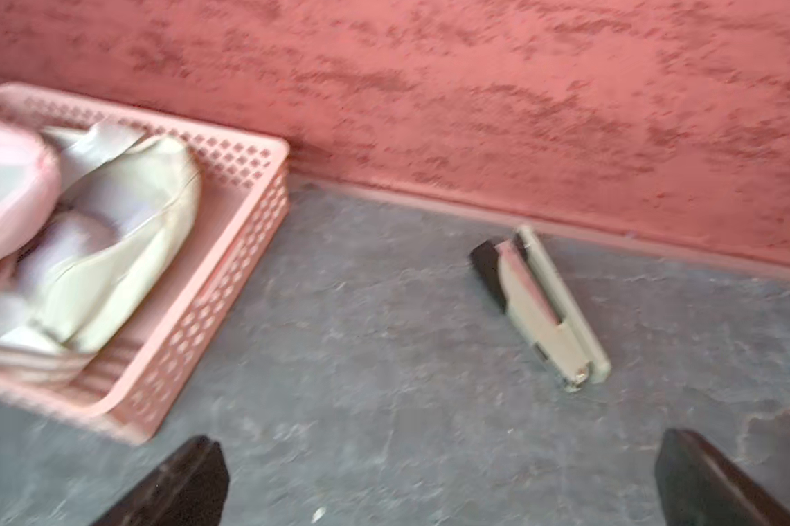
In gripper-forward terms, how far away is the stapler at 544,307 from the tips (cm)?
That'd be 26.5 cm.
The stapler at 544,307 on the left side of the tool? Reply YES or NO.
NO.
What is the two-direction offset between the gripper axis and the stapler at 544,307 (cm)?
Move the gripper 9.4 cm to the right and 17.8 cm down.
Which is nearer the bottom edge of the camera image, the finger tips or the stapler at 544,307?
The finger tips are closer to the bottom edge than the stapler at 544,307.
